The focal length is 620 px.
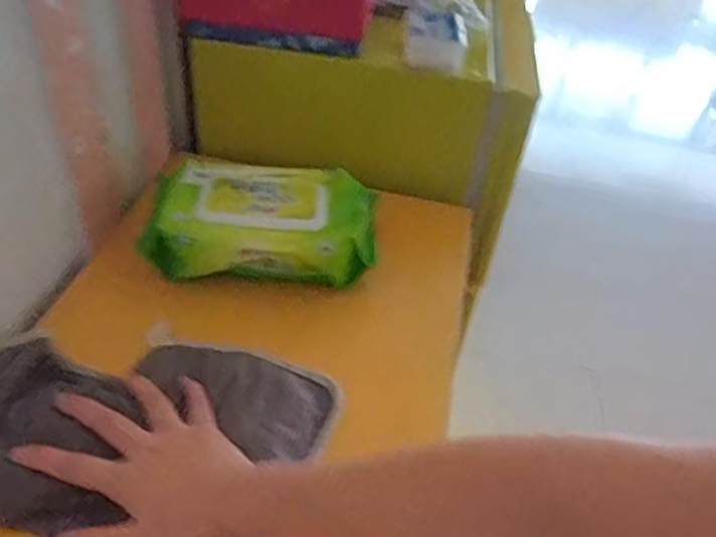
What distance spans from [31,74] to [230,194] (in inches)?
7.39

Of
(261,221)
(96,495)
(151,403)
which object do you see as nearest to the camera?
(96,495)

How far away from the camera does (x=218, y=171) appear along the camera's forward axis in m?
0.624

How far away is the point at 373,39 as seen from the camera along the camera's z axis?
0.808m

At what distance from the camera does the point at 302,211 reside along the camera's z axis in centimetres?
57.1

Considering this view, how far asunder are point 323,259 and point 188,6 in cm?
38.2

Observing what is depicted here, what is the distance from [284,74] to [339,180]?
162 mm

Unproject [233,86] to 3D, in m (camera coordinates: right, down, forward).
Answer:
(-0.143, -0.209, 0.715)

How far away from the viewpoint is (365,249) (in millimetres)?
562

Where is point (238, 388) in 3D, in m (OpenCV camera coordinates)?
(-0.092, 0.093, 0.480)

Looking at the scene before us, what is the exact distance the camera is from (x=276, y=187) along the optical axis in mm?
593

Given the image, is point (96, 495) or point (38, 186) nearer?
point (96, 495)

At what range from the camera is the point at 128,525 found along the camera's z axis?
0.374m

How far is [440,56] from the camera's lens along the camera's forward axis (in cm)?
70.0

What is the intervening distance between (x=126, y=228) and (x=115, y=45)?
7.01 inches

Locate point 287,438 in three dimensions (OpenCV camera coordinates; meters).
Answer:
(-0.051, 0.123, 0.447)

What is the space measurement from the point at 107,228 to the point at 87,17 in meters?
0.204

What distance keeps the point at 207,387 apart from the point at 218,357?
3.3cm

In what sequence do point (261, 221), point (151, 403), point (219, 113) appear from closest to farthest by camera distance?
point (151, 403) → point (261, 221) → point (219, 113)

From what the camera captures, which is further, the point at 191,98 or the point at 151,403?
the point at 191,98

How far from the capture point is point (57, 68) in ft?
1.622

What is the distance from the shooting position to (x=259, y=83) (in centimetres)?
70.8

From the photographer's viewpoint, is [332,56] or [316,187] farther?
[332,56]
